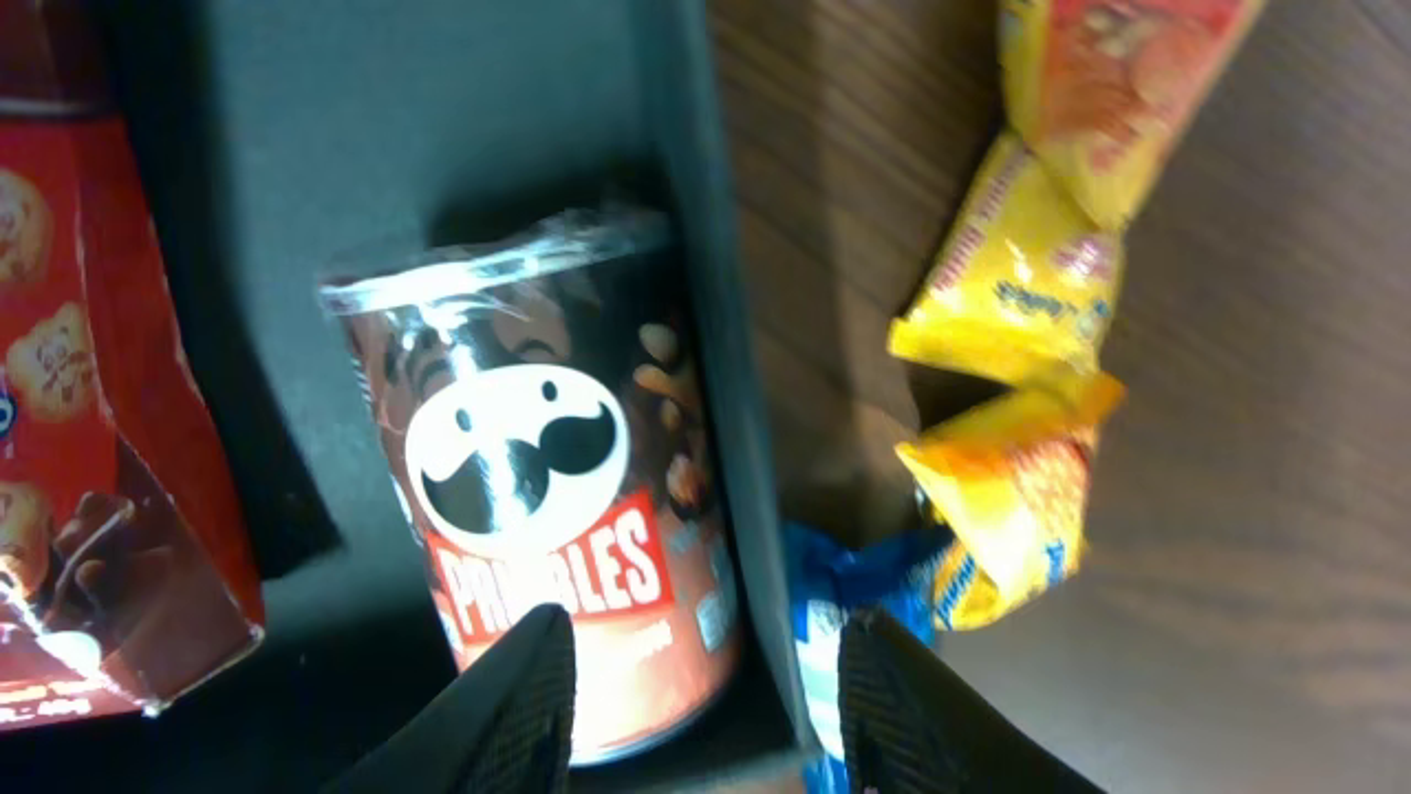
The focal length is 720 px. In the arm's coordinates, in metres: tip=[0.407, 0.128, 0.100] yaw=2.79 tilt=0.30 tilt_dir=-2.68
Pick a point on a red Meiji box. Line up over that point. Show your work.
Red Meiji box: pixel (128, 583)
Going straight down, the gripper lands at: (651, 530)
Gap right in the image ≈ -0.104 m
Gap up in the image ≈ -0.014 m
Image right, in the arm's axes = (cos(yaw), sin(yaw)) = (cos(2.79), sin(2.79)) = (-0.939, 0.344)
Image up, in the arm's axes = (-sin(yaw), cos(yaw)) = (-0.344, -0.939)
Move = gap right × image right + gap up × image up = -0.104 × (-0.939, 0.344) + (-0.014) × (-0.344, -0.939) = (0.102, -0.023) m
Target = tip + move = (0.407, 0.128) + (0.102, -0.023) = (0.509, 0.105) m
Distance to move = √(0.102² + (-0.023)²) = 0.105 m
Lined up to begin with (within 0.02 m)? 0.105 ≥ 0.02, so no
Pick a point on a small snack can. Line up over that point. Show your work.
Small snack can: pixel (521, 338)
Going straight down, the gripper lands at: (651, 530)
Gap right in the image ≈ -0.022 m
Gap up in the image ≈ 0.038 m
Image right, in the arm's axes = (cos(yaw), sin(yaw)) = (cos(2.79), sin(2.79)) = (-0.939, 0.344)
Image up, in the arm's axes = (-sin(yaw), cos(yaw)) = (-0.344, -0.939)
Move = gap right × image right + gap up × image up = -0.022 × (-0.939, 0.344) + 0.038 × (-0.344, -0.939) = (0.008, -0.043) m
Target = tip + move = (0.407, 0.128) + (0.008, -0.043) = (0.415, 0.085) m
Distance to move = √(0.008² + (-0.043)²) = 0.044 m
Lined up to begin with (within 0.02 m)? 0.044 ≥ 0.02, so no
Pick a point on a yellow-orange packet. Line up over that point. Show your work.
Yellow-orange packet: pixel (1114, 62)
Going straight down, the gripper lands at: (651, 530)
Gap right in the image ≈ 0.118 m
Gap up in the image ≈ 0.097 m
Image right, in the arm's axes = (cos(yaw), sin(yaw)) = (cos(2.79), sin(2.79)) = (-0.939, 0.344)
Image up, in the arm's axes = (-sin(yaw), cos(yaw)) = (-0.344, -0.939)
Move = gap right × image right + gap up × image up = 0.118 × (-0.939, 0.344) + 0.097 × (-0.344, -0.939) = (-0.144, -0.050) m
Target = tip + move = (0.407, 0.128) + (-0.144, -0.050) = (0.263, 0.078) m
Distance to move = √((-0.144)² + (-0.050)²) = 0.152 m
Lined up to begin with (within 0.02 m)? 0.152 ≥ 0.02, so no
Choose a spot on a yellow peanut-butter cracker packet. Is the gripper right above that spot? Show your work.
Yellow peanut-butter cracker packet: pixel (1006, 318)
Going straight down, the gripper lands at: (651, 530)
Gap right in the image ≈ 0.102 m
Gap up in the image ≈ 0.034 m
Image right, in the arm's axes = (cos(yaw), sin(yaw)) = (cos(2.79), sin(2.79)) = (-0.939, 0.344)
Image up, in the arm's axes = (-sin(yaw), cos(yaw)) = (-0.344, -0.939)
Move = gap right × image right + gap up × image up = 0.102 × (-0.939, 0.344) + 0.034 × (-0.344, -0.939) = (-0.107, 0.003) m
Target = tip + move = (0.407, 0.128) + (-0.107, 0.003) = (0.300, 0.131) m
Distance to move = √((-0.107)² + 0.003²) = 0.107 m
Lined up (within 0.02 m)? 0.107 ≥ 0.02, so no
